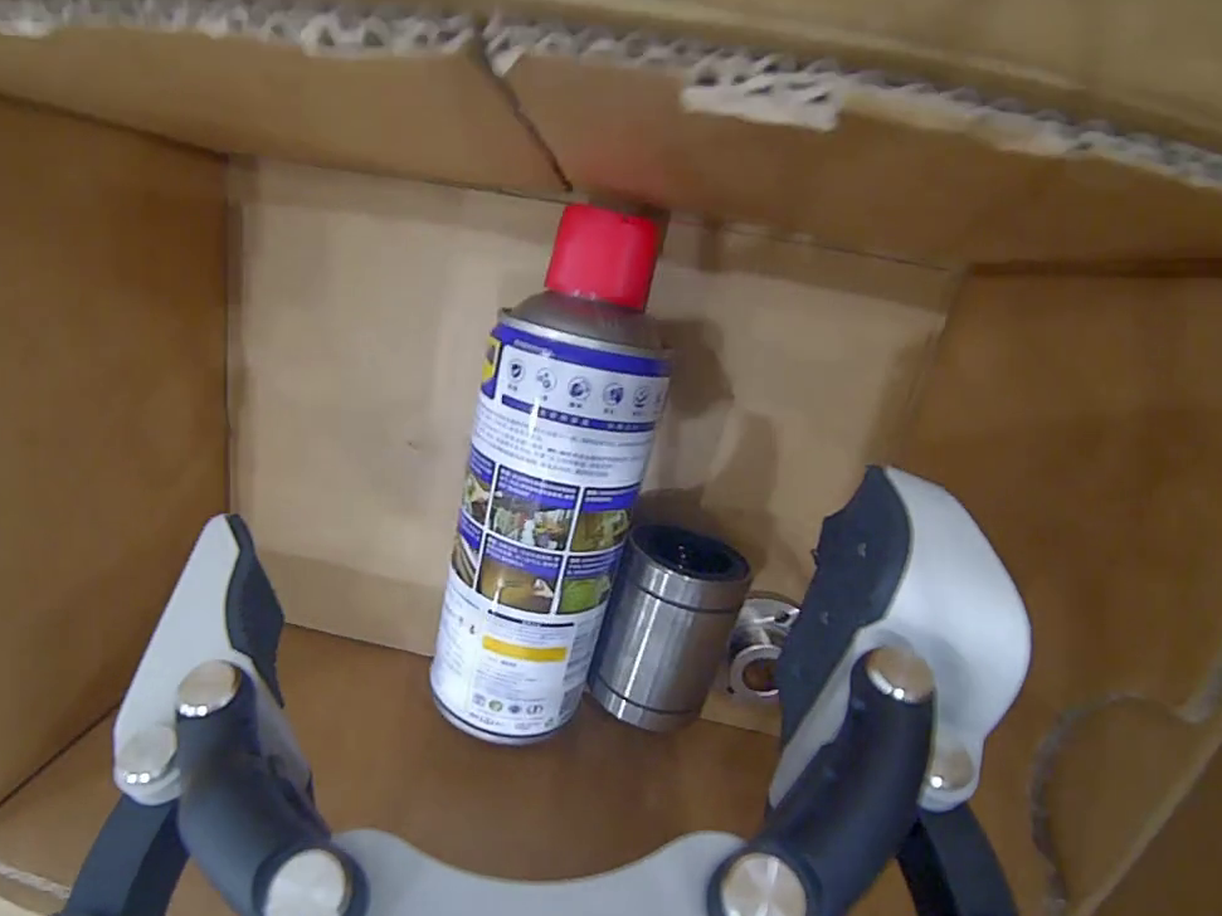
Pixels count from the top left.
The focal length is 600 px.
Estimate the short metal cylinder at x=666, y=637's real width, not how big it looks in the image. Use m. 0.047 metres
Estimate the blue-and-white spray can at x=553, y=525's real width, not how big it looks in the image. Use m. 0.060 metres
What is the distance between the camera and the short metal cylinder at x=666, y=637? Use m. 0.223 metres
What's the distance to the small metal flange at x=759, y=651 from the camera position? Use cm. 25.2 centimetres
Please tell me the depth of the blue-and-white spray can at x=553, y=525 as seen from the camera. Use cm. 19.9 centimetres
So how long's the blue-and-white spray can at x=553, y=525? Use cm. 19.3 centimetres
